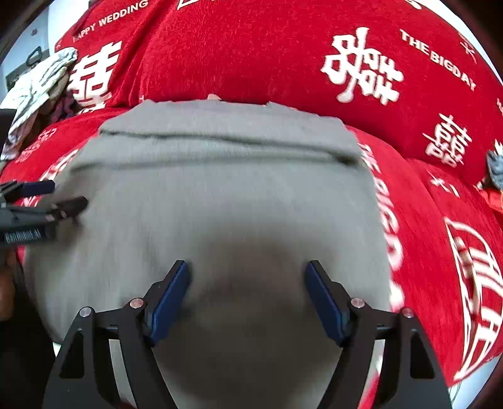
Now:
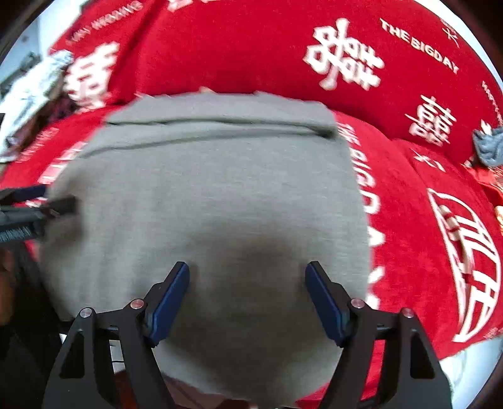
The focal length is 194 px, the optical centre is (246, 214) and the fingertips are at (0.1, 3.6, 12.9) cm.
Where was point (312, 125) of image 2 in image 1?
[332, 149]
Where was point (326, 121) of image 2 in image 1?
[347, 145]
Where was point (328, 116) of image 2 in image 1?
[348, 139]
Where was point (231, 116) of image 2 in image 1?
[240, 134]
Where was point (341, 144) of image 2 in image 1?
[362, 172]
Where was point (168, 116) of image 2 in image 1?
[168, 130]
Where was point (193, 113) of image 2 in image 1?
[196, 128]
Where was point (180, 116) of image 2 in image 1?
[181, 130]
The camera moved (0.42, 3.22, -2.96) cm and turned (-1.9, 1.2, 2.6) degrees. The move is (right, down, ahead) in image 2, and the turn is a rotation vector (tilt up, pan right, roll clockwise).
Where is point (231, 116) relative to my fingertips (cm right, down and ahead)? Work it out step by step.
In image 1: (240, 134)
Lens distortion: too large to triangulate
Depth ≈ 21.7 cm
Right of the camera ≈ -1.9 cm
Down from the camera ≈ -12.2 cm
From the fingertips = (right, down, depth) - fingertips = (-1.9, -12.2, 21.7) - (0.1, 3.6, 12.9) = (-2.0, -15.8, 8.8) cm
Between the fingers? no
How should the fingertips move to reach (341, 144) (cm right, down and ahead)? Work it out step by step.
In image 1: (362, 172)
Lens distortion: too large to triangulate
Depth ≈ 20.5 cm
Right of the camera ≈ 11.5 cm
Down from the camera ≈ -8.5 cm
From the fingertips = (right, down, depth) - fingertips = (11.5, -8.5, 20.5) - (0.1, 3.6, 12.9) = (11.4, -12.1, 7.6) cm
Between the fingers? no
